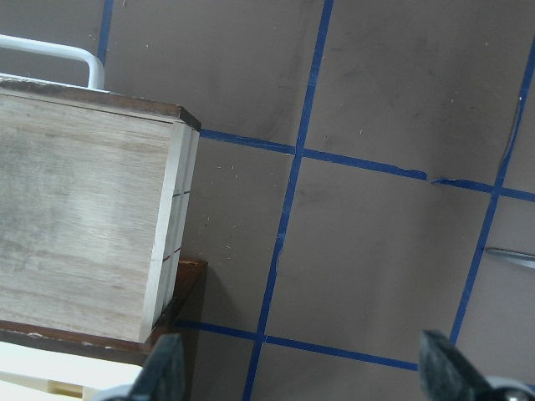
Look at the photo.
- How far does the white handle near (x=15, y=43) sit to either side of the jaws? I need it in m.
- Left: 0.22m.
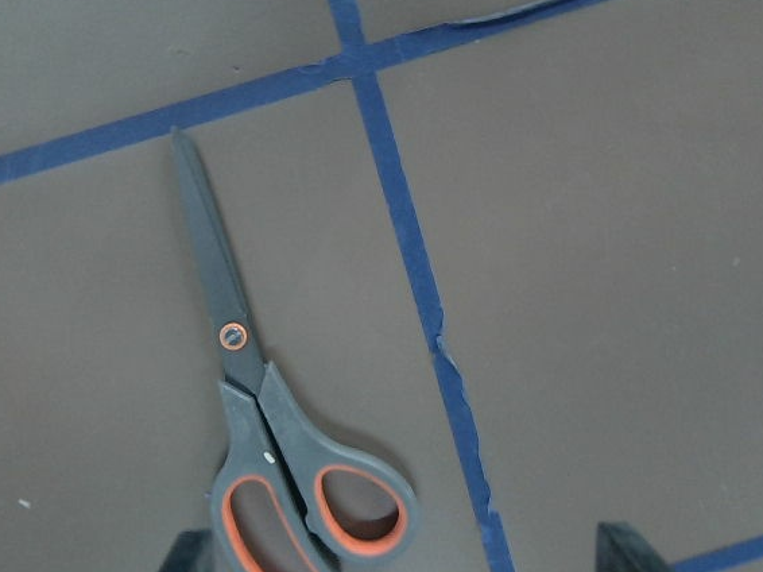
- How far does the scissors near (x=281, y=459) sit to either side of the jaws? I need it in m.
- Left: 0.04m.
